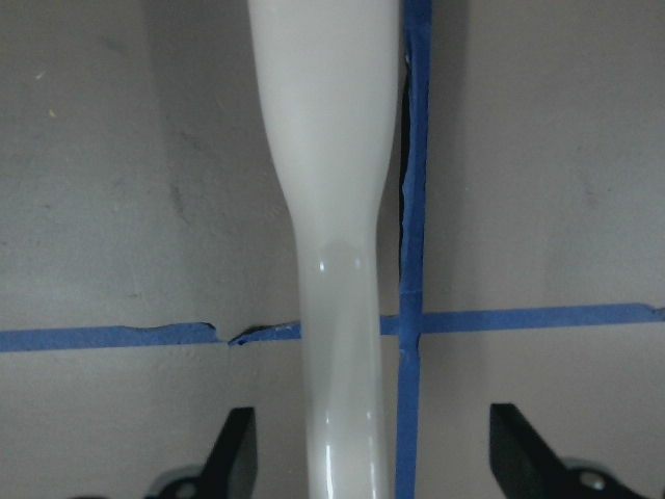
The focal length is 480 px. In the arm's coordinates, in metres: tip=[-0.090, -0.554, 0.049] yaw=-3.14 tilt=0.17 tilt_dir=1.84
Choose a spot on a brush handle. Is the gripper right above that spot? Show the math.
Brush handle: pixel (324, 52)
Spot straight below the gripper: (370, 424)
Error right in the picture ~ -0.012 m
Error up in the picture ~ 0.115 m
Picture right, in the arm's axes = (cos(yaw), sin(yaw)) = (cos(-3.14), sin(-3.14)) = (-1.000, -0.002)
Picture up, in the arm's axes = (-sin(yaw), cos(yaw)) = (0.002, -1.000)
Move = error right * picture right + error up * picture up = -0.012 * (-1.000, -0.002) + 0.115 * (0.002, -1.000) = (0.012, -0.115) m
New position = tip + move = (-0.090, -0.554) + (0.012, -0.115) = (-0.078, -0.669) m
Length of the move = sqrt(0.012**2 + (-0.115)**2) = 0.116 m
Lined up (within 0.02 m)? 0.116 >= 0.02, so no
